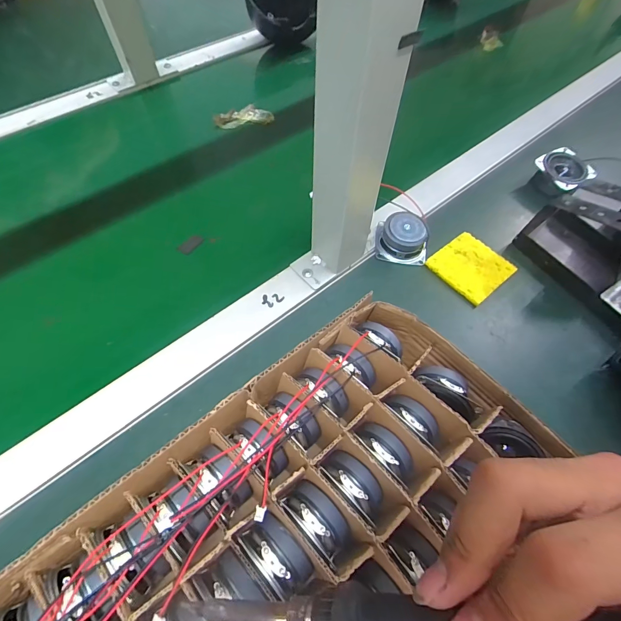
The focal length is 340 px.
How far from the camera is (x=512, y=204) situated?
0.406 meters

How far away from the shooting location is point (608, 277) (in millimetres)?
311

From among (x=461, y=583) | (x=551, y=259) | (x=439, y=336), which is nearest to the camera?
(x=461, y=583)

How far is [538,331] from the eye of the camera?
0.319 meters

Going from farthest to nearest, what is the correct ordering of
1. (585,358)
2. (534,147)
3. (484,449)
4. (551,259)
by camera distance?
(534,147) → (551,259) → (585,358) → (484,449)

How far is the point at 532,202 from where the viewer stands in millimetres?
403

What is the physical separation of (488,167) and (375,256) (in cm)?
21.1

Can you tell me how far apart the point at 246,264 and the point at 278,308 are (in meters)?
0.068

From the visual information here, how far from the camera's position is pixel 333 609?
0.432 ft

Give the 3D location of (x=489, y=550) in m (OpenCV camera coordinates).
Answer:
(0.064, 0.086, 0.121)

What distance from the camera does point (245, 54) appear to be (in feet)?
1.872

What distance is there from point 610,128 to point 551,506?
2.165 feet

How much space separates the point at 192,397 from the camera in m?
0.280

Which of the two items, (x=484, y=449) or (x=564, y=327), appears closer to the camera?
(x=484, y=449)

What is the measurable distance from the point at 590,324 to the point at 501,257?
0.098 metres

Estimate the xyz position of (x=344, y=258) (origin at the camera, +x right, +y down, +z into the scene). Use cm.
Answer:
(3.3, -5.0, 32.9)

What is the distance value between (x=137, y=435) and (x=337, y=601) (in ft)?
0.650

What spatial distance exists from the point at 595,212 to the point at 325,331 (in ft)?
0.863

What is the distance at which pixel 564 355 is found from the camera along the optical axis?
30.6cm

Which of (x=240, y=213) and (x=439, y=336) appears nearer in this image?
(x=439, y=336)

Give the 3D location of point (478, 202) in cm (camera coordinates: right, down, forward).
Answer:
(19.7, -12.6, 39.8)

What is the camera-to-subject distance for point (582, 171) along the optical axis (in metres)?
0.381

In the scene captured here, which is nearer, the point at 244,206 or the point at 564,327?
the point at 564,327
